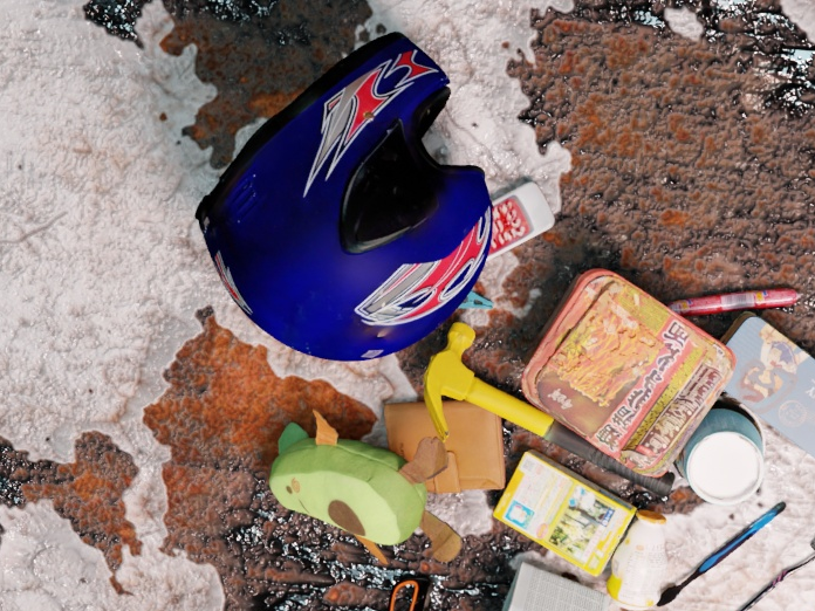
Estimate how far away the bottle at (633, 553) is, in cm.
121.1
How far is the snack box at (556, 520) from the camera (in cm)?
120.9
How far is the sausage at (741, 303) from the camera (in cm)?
116.9
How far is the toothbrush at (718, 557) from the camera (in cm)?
123.2
